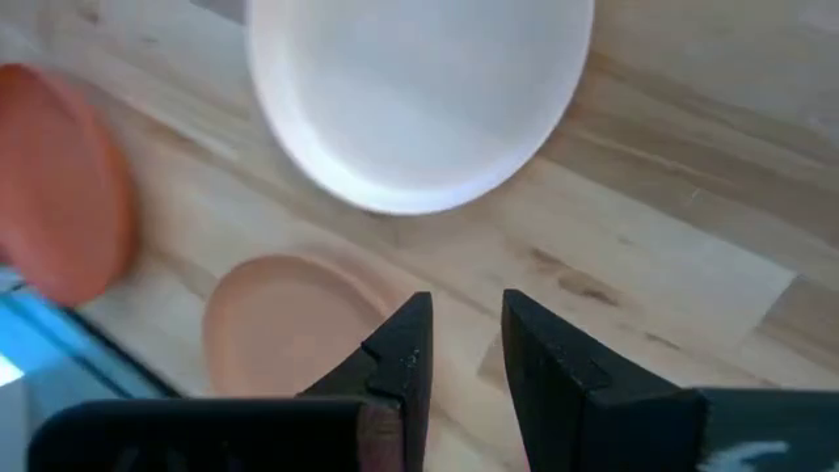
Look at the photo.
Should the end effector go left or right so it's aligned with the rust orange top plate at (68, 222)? left
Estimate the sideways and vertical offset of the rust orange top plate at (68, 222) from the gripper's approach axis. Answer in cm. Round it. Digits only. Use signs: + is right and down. (-33, 6)
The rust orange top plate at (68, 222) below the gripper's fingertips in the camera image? no
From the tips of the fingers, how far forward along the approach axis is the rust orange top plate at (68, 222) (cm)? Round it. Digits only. 26
